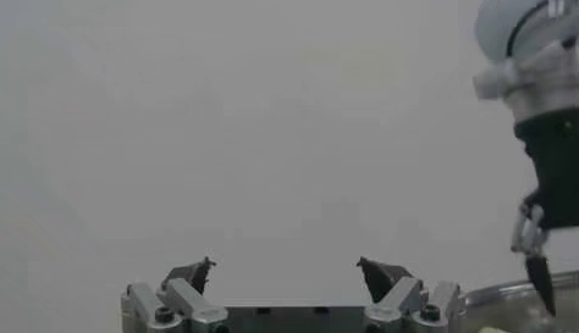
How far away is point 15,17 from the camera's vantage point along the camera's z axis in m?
0.628

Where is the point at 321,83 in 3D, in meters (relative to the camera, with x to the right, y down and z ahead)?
(0.053, -0.140, 0.686)

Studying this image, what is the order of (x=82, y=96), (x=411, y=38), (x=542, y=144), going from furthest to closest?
(x=411, y=38) → (x=82, y=96) → (x=542, y=144)

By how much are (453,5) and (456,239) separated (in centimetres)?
41.1

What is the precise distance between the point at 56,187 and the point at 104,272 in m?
0.156

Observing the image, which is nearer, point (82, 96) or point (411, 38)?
point (82, 96)

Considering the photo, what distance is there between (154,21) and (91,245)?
38.0 cm

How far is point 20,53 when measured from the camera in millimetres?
626

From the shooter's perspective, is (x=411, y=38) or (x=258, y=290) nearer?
(x=258, y=290)

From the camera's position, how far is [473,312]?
1.556 feet

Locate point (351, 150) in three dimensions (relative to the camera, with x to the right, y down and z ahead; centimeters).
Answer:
(10.2, -2.6, 68.0)

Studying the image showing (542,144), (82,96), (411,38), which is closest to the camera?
(542,144)

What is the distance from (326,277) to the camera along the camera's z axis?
652mm

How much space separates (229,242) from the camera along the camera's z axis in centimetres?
64.0

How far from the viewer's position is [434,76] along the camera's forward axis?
0.714 metres

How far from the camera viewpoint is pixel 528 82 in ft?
1.216

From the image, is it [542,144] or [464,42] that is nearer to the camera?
[542,144]

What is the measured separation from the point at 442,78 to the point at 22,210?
28.76 inches

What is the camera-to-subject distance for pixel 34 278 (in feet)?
1.961

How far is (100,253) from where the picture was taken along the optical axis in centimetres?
61.4

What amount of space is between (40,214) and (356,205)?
50.7 centimetres

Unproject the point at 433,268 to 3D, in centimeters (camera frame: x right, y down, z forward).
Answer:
(23.5, 16.9, 67.0)

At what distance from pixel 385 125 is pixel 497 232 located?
26.1 cm
